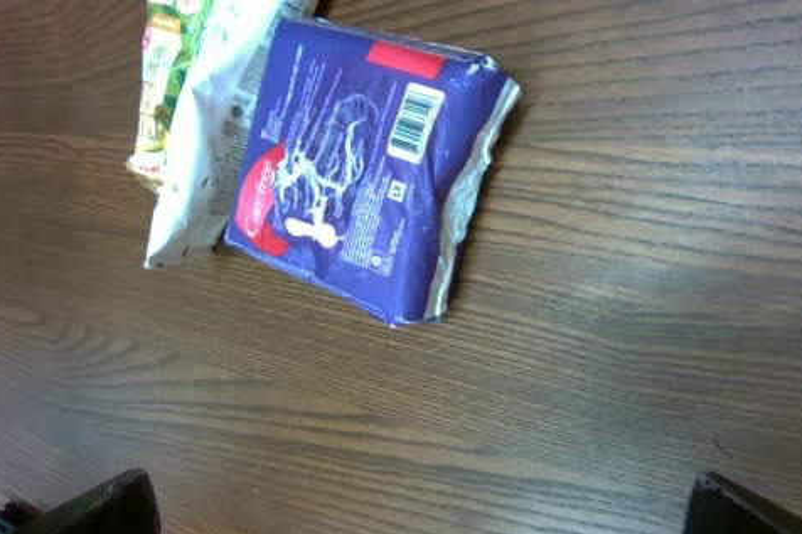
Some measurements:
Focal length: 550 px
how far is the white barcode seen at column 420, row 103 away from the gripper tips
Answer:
Around 19.0 centimeters.
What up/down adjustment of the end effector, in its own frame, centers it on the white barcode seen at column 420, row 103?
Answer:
Up 5.0 centimeters.
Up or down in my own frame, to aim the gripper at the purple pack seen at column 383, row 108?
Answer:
Up.
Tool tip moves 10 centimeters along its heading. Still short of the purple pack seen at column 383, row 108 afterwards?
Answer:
Yes.
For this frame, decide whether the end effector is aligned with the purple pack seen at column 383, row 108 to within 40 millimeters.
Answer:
No.
